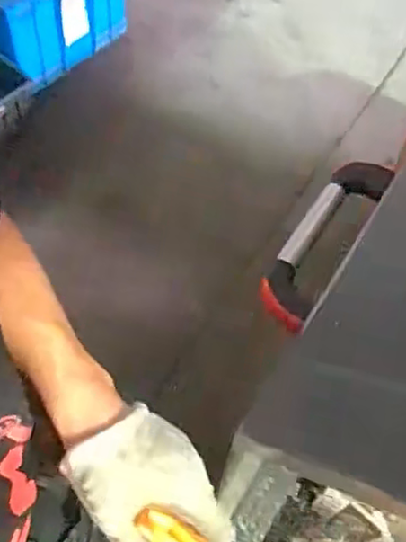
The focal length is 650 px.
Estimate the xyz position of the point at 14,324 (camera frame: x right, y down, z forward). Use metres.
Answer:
(-0.129, 0.036, 0.437)

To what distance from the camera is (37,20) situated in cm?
176.0

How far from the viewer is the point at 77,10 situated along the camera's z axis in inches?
72.41

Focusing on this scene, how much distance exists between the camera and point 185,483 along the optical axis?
41.6 cm

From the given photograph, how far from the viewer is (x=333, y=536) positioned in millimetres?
824

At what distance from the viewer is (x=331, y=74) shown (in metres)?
2.06

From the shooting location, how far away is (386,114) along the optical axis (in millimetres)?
2014

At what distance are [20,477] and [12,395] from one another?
0.199ft

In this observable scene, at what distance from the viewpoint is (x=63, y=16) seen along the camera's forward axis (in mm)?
1820

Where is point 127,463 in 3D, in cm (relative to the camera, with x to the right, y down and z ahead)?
(-4.8, 11.9, 40.4)

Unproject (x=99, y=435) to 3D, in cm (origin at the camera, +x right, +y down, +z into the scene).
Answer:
(-6.6, 10.3, 40.6)

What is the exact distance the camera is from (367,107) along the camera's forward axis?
6.685 ft

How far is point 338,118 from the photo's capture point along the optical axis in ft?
6.77

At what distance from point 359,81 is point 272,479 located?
5.267ft

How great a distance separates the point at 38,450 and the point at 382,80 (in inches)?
70.54

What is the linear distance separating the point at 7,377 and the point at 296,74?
73.95 inches
